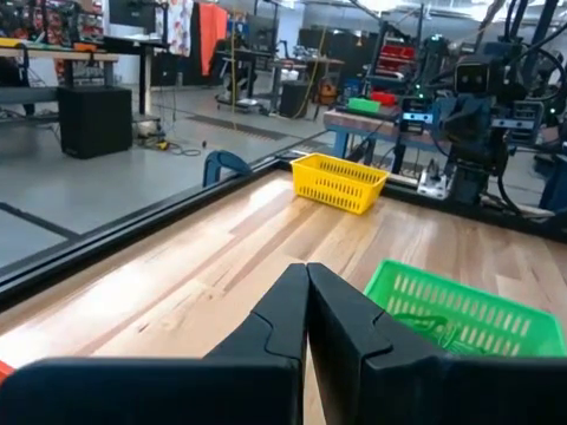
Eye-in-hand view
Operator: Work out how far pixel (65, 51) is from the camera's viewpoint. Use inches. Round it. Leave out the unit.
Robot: 121
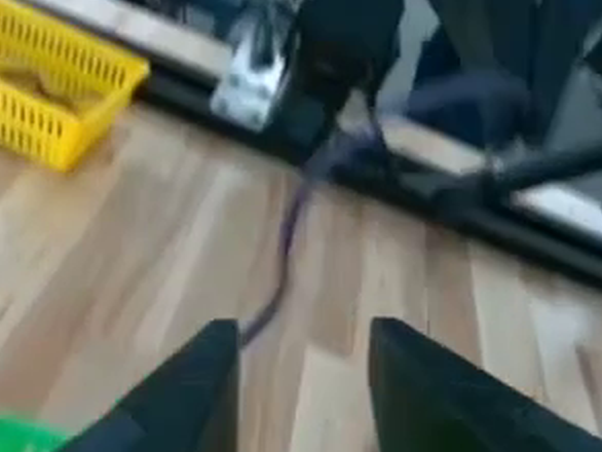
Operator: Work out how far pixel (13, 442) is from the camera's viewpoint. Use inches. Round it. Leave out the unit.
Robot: 10
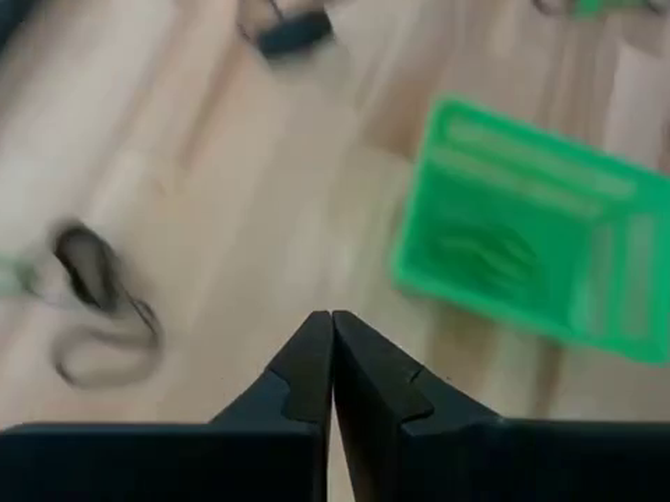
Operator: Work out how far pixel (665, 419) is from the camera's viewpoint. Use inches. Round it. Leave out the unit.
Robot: 12
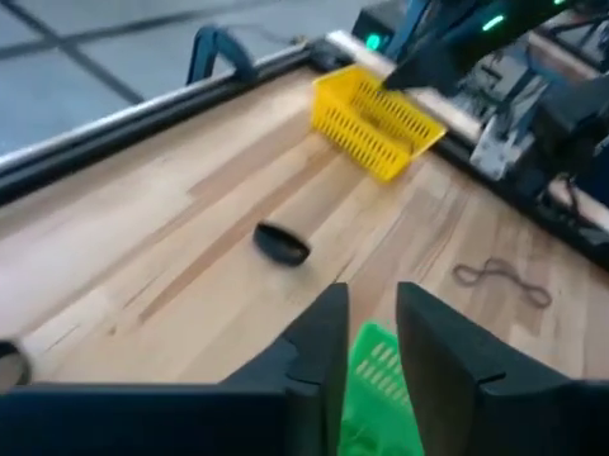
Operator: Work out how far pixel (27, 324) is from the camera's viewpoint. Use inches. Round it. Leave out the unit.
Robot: 11
